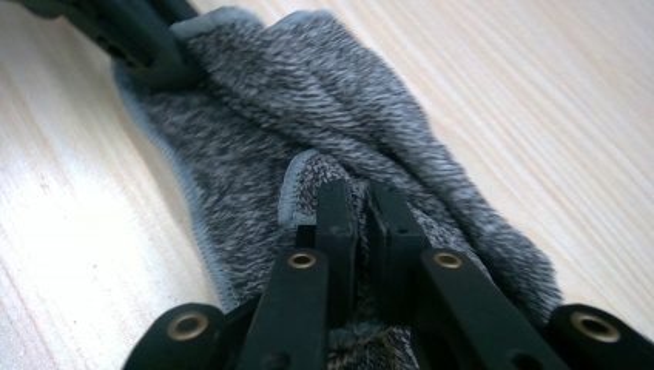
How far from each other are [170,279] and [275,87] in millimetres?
78

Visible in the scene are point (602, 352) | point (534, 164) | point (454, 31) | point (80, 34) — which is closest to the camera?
point (602, 352)

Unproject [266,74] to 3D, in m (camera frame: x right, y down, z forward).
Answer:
(-0.021, -0.039, 0.119)

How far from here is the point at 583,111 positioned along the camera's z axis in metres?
0.217

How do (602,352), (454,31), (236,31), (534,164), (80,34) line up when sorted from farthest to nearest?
(454,31)
(534,164)
(80,34)
(236,31)
(602,352)

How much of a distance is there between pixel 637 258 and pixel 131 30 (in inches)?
10.38

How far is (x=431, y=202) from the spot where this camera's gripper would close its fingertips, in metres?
0.030

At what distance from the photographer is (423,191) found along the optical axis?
0.121m

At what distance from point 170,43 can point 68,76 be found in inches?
2.23

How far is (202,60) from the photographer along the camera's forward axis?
0.394 ft

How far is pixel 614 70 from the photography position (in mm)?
245

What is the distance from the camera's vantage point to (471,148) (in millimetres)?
178

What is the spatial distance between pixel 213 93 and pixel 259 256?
0.068m

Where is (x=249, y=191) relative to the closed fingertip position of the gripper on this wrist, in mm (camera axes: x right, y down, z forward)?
(-35, -6, 3)

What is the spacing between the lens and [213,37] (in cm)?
11.4

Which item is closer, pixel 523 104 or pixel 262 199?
pixel 262 199

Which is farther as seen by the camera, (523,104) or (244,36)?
(523,104)

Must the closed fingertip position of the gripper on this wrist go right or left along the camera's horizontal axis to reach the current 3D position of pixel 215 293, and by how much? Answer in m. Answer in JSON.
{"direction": "left", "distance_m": 0.042}

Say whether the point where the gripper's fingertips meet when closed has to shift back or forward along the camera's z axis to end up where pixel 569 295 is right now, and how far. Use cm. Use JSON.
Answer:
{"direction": "forward", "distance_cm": 4.9}

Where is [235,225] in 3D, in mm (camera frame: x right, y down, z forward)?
(-29, 13, 108)

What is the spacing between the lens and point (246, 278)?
0.099m

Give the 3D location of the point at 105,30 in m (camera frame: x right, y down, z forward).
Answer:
(-0.072, -0.051, 0.109)

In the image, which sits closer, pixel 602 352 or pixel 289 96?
pixel 602 352

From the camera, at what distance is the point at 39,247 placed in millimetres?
111

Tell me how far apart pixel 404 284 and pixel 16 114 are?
150 mm

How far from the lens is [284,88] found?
0.118 m

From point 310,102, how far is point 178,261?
0.074 metres
